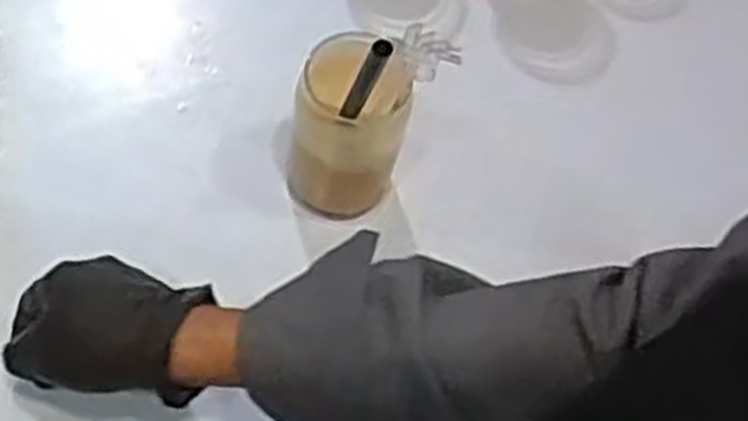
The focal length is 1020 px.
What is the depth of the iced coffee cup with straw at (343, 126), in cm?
65.8
